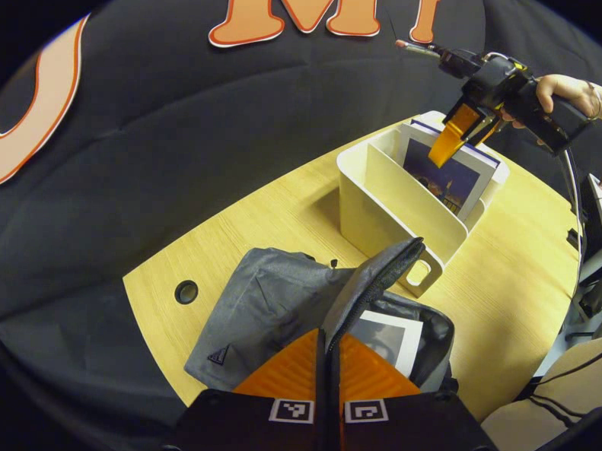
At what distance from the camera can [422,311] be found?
1.114ft

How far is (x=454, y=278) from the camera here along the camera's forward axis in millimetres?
403

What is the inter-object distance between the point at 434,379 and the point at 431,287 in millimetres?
203

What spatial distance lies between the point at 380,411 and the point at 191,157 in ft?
1.510

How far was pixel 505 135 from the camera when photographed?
75.7 centimetres

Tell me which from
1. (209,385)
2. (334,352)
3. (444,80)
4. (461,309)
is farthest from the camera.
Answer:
(444,80)

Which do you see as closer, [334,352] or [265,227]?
[334,352]

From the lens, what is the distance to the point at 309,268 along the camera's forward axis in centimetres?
42.9

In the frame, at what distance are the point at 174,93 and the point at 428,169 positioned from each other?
433mm

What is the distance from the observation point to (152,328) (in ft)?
1.317

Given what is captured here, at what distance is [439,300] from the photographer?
381 mm

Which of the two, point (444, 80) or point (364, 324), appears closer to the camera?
point (364, 324)

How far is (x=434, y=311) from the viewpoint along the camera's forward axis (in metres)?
0.328

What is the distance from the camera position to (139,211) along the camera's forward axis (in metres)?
0.398

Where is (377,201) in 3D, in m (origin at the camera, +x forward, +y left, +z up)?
(0.328, -0.106, 0.038)

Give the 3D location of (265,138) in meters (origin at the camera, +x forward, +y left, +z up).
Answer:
(0.483, 0.077, 0.211)

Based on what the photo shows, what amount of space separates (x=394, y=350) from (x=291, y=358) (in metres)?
0.298
